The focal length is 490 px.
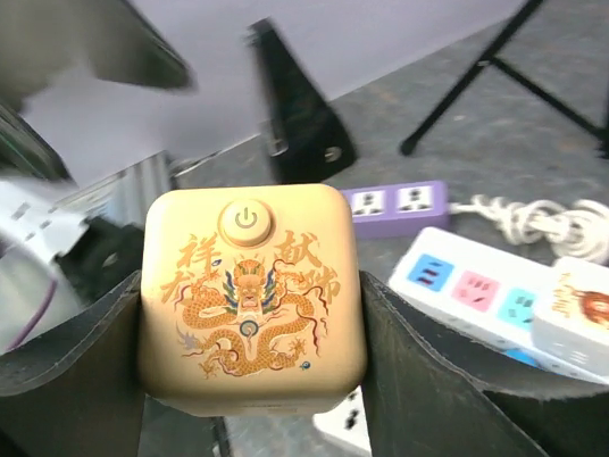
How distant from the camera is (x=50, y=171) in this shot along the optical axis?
172 millimetres

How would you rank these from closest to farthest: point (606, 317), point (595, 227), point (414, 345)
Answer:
point (414, 345)
point (606, 317)
point (595, 227)

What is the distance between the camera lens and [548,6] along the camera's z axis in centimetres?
71.3

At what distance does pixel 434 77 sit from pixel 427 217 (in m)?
0.271

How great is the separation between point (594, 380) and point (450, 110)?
1.208ft

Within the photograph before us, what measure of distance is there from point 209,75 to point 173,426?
0.485 metres

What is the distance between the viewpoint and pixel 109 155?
0.747m

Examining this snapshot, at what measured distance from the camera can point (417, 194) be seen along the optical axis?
52.9cm

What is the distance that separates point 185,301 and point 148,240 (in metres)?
0.021

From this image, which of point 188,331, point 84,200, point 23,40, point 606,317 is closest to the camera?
point 188,331

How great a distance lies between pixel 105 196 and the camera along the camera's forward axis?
74.4 centimetres

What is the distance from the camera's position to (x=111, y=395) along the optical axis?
10.0 centimetres

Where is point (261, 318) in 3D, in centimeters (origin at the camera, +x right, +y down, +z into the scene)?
(-1.0, 2.2, 11.7)

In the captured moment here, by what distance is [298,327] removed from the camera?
0.384 feet

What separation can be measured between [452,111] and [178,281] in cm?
58.1

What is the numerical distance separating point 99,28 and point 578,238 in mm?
417

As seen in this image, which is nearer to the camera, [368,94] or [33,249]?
[33,249]

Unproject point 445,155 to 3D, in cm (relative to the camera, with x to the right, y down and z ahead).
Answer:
(16.5, -8.6, 59.5)

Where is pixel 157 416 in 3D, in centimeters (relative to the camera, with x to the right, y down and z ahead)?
(-14.7, 18.8, 47.8)

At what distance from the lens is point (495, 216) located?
48.9 centimetres

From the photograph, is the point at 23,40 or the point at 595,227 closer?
the point at 23,40

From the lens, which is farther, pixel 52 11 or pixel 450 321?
pixel 450 321

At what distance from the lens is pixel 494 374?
76 millimetres
